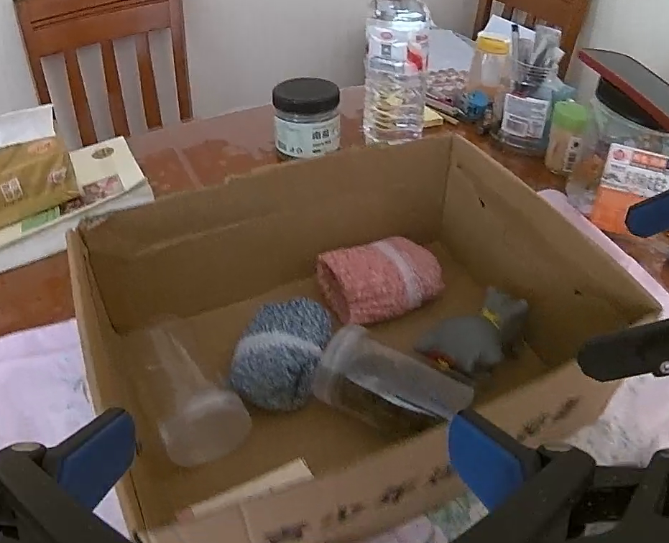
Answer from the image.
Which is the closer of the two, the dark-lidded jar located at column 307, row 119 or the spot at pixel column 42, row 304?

the spot at pixel column 42, row 304

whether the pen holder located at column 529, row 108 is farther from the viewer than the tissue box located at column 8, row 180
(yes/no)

yes

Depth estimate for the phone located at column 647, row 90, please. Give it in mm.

395mm

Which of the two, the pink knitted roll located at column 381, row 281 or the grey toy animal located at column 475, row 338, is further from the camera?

the pink knitted roll

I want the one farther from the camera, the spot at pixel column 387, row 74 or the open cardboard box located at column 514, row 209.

the spot at pixel column 387, row 74

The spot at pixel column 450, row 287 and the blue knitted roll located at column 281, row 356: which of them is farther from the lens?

the spot at pixel column 450, row 287

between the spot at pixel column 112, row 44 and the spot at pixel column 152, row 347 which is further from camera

the spot at pixel column 112, row 44

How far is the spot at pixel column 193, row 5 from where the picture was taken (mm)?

1137mm

